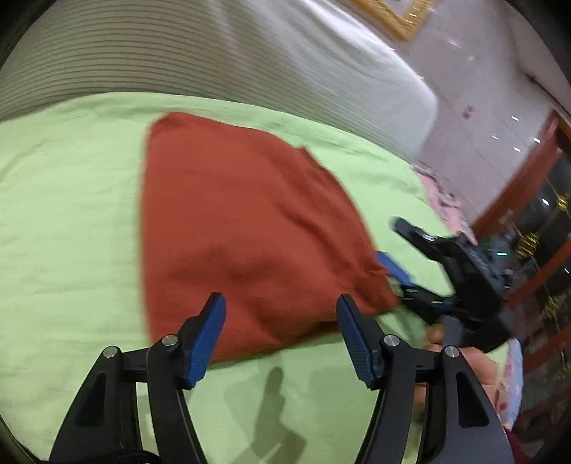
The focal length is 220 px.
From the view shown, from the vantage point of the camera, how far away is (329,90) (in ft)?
1.318

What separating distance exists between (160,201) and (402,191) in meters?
0.569

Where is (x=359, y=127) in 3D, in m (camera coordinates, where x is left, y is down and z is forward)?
(-0.210, -0.300, 0.511)

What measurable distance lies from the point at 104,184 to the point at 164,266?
14.2cm

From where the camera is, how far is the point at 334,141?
45.2 centimetres

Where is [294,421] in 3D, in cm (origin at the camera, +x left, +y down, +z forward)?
(-1.2, 16.4, 14.6)

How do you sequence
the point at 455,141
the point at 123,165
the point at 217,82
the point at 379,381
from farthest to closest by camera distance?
the point at 455,141, the point at 217,82, the point at 123,165, the point at 379,381

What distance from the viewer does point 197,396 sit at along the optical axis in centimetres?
13.3

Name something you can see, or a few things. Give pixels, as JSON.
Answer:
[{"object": "rust-red knitted garment", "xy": [243, 228]}, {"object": "white ribbed cover", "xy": [214, 46]}, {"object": "pink patterned cloth", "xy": [514, 378]}, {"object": "light green sheet", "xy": [64, 221]}]

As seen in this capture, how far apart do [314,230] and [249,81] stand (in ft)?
1.021

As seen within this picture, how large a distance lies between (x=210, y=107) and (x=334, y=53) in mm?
295

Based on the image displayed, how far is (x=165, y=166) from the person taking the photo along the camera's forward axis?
0.218 meters

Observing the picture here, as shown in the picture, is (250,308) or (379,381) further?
(250,308)

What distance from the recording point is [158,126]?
0.248m

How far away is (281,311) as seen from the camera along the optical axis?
7.29 inches

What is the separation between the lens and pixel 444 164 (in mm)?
1098

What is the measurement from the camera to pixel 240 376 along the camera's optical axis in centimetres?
15.9
